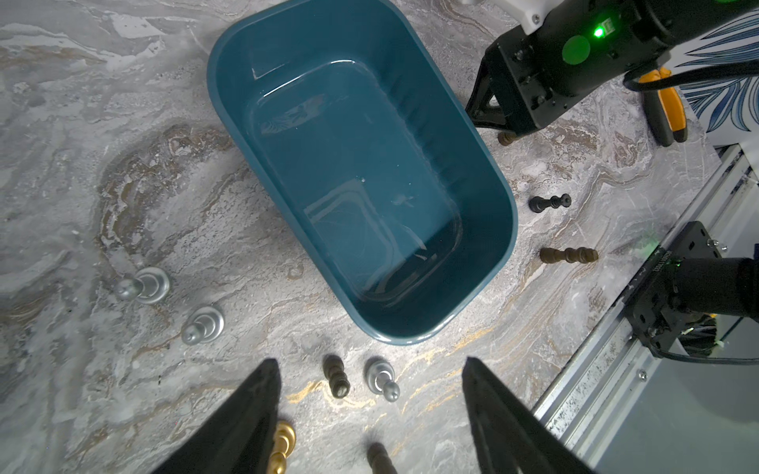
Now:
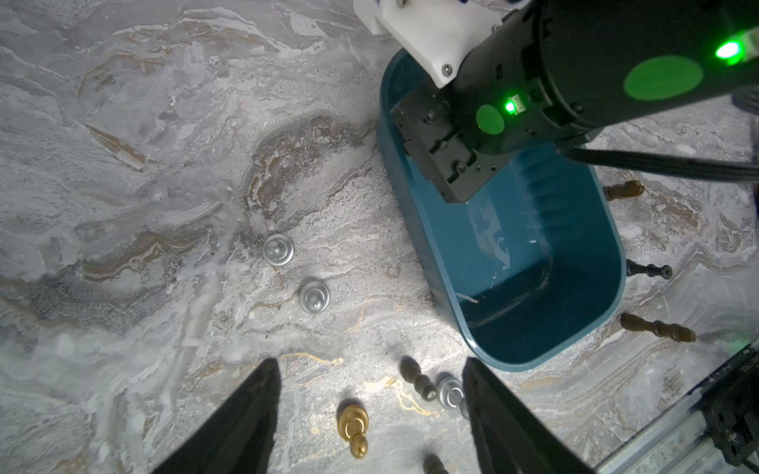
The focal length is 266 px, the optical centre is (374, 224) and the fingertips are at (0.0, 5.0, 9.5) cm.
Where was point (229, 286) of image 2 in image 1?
[100, 341]
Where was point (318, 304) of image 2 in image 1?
[203, 332]
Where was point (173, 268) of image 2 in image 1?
[20, 341]
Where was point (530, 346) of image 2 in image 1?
[442, 308]
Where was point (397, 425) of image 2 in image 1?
[331, 426]
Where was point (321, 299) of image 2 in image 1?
[211, 325]
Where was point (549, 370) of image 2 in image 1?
[479, 323]
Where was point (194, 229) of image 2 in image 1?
[38, 289]
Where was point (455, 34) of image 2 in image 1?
out of view
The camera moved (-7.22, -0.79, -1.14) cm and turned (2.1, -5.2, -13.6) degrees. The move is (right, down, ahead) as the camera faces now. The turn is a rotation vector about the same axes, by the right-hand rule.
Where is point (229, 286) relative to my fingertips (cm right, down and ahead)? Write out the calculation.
Same point in image 1: (100, 341)
Lens distortion: small
With the camera's turn undone = (100, 341) rotated by (-2.1, 5.2, 13.6) degrees = (124, 282)
Parallax in x = 124 − 229 = -105 px
Pixels from centre = 124 − 374 = -250 px
Depth = (focal length × move right − pixels from centre × move ahead) ÷ parallax = (266 × (-7.22) − (-250) × (-1.14)) ÷ (-105) = (-1920.52 − 285) ÷ (-105) = -2205.52 ÷ (-105) = 21.0 cm
Right of the camera ≈ -11.4 cm
Down from the camera ≈ 4.7 cm
From the fingertips = (right, down, depth) − fingertips = (-11.4, 4.7, 21.0) − (0.0, 5.0, 9.5) = (-11.4, -0.3, 11.5) cm
Is that point where the fingertips would close? no
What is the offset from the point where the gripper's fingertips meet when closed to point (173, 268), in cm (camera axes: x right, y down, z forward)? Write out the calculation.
Same point in image 1: (20, 341)
Lens distortion: small
With the camera's turn undone = (20, 341) rotated by (-2.1, 5.2, 13.6) degrees = (61, 263)
Parallax in x = 61 − 173 = -112 px
Pixels from centre = 61 − 374 = -313 px
Depth = (focal length × move right − pixels from centre × move ahead) ÷ parallax = (266 × (-7.22) − (-313) × (-1.14)) ÷ (-112) = (-1920.52 − 356.82) ÷ (-112) = -2277.34 ÷ (-112) = 20.3 cm
Right of the camera ≈ -15.3 cm
Down from the camera ≈ 3.2 cm
From the fingertips = (right, down, depth) − fingertips = (-15.3, 3.2, 20.3) − (0.0, 5.0, 9.5) = (-15.3, -1.8, 10.8) cm
Is that point where the fingertips would close? no
